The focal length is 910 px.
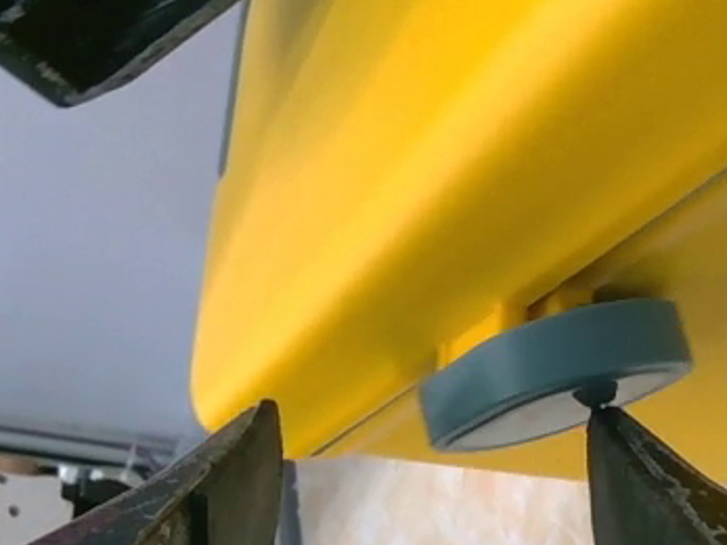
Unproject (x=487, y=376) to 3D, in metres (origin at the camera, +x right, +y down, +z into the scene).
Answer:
(0.019, 0.015, 0.133)

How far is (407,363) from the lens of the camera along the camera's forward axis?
0.15 m

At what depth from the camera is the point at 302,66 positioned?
0.19 m

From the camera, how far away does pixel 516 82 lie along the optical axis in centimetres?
10.2

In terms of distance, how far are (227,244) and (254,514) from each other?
94 millimetres

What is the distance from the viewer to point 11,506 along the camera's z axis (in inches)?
22.20

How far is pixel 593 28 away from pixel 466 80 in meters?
0.02

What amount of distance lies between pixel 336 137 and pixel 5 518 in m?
0.48

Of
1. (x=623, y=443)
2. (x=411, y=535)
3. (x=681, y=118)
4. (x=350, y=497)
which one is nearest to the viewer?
(x=681, y=118)

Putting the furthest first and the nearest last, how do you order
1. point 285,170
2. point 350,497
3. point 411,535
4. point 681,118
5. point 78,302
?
1. point 78,302
2. point 350,497
3. point 411,535
4. point 285,170
5. point 681,118

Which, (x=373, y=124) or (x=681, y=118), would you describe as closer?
(x=681, y=118)

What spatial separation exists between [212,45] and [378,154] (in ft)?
2.02

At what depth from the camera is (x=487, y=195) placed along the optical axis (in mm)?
115

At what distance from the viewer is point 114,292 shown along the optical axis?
0.87 meters

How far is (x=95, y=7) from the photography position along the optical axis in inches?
7.41

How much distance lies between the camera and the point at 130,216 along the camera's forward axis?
2.675 feet

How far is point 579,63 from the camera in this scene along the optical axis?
9.5 centimetres

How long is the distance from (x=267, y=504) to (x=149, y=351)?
81.6 cm

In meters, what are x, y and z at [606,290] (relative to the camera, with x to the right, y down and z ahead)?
(0.037, 0.003, 0.135)

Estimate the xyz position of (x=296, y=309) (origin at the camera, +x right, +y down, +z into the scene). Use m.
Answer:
(-0.011, 0.006, 0.154)

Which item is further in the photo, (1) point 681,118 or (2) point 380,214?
(2) point 380,214

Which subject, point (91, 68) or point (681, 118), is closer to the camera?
point (681, 118)

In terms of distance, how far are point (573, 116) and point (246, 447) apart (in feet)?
0.20
